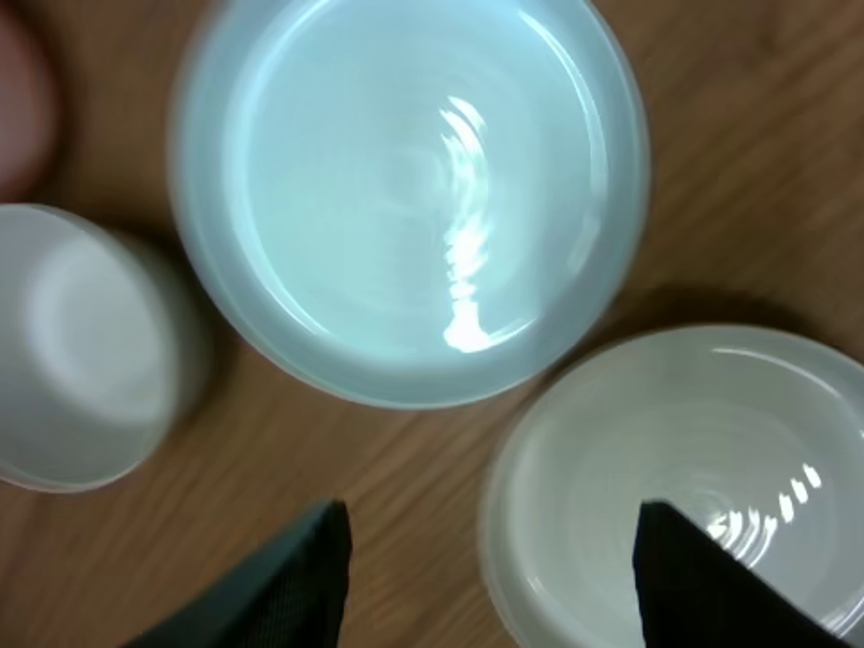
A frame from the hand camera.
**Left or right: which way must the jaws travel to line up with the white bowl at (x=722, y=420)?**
Right.

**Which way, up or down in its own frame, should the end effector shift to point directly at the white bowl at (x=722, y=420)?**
Down.

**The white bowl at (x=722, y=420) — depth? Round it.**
0.25 m.

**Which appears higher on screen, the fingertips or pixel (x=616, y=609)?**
The fingertips.

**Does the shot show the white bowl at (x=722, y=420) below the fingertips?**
No.

